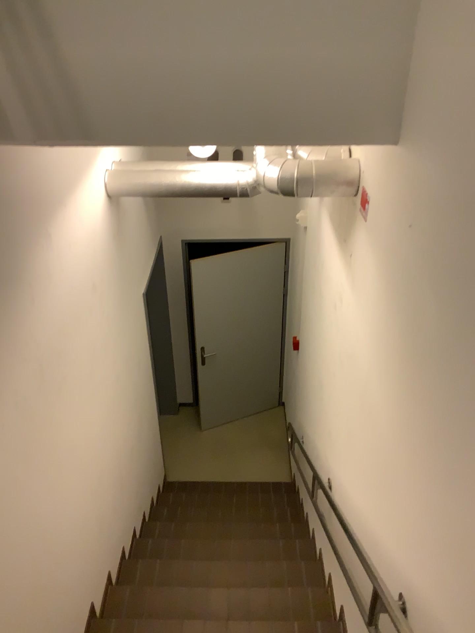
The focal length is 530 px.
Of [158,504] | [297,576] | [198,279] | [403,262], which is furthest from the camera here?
[198,279]

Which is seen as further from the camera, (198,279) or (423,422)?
(198,279)

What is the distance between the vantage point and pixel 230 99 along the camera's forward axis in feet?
4.84

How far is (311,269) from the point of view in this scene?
11.2 feet

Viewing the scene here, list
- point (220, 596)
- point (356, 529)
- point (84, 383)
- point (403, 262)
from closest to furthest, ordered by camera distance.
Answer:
point (403, 262)
point (356, 529)
point (84, 383)
point (220, 596)

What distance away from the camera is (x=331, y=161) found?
207 centimetres

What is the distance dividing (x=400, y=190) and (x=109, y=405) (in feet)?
6.55

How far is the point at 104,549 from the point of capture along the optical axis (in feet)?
8.87

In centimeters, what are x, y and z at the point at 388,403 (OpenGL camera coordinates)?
(48, -30, -167)

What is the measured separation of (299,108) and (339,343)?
1.32 metres

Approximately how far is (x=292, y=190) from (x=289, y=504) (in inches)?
111

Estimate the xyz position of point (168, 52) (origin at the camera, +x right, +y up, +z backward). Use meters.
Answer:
(-0.18, 0.69, -1.41)

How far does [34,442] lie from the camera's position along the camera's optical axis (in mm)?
1824

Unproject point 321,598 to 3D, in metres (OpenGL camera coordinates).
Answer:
(0.44, -1.49, -2.71)

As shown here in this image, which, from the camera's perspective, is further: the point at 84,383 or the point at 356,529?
the point at 84,383

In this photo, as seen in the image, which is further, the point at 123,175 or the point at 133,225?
the point at 133,225

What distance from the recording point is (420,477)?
1.36 meters

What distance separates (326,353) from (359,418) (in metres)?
0.80

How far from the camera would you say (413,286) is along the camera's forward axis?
1417mm

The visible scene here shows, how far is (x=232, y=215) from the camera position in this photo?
4695 mm

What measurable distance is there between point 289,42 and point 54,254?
3.81 feet

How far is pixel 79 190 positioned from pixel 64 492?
129 cm

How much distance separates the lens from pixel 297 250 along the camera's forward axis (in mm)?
4609
